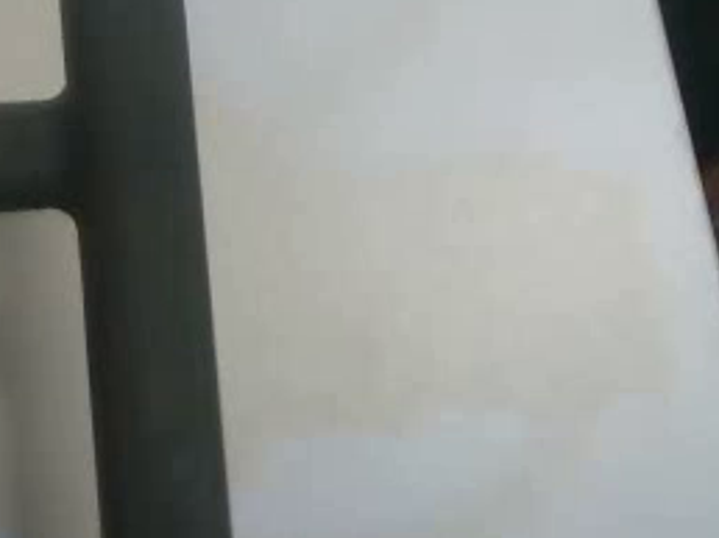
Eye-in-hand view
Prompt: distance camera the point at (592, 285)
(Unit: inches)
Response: 11.3

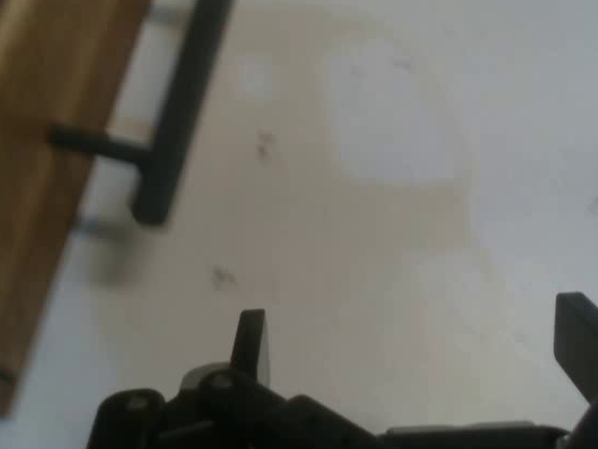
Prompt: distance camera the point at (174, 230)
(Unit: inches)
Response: 13.0

